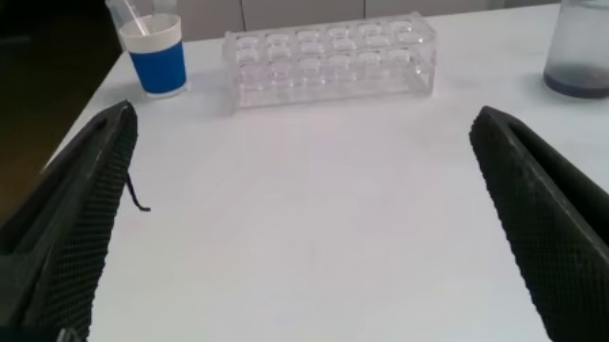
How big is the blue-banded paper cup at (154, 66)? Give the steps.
Actual size ≈ 10.8 cm
Edge pixels: (149, 16), (157, 97)
Size in pixels = √((157 − 149)² + (97 − 16)²) = 81 px
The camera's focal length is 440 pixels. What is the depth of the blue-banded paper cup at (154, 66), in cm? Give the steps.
Depth = focal length × actual size ÷ size in pixels = 440 × 10.8 ÷ 81 = 58.7 cm
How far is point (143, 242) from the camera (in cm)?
37.3
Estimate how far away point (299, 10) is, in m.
1.43
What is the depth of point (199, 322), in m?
0.30
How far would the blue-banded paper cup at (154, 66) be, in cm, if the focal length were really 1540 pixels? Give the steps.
Depth = focal length × actual size ÷ size in pixels = 1540 × 10.8 ÷ 81 = 205.3 cm
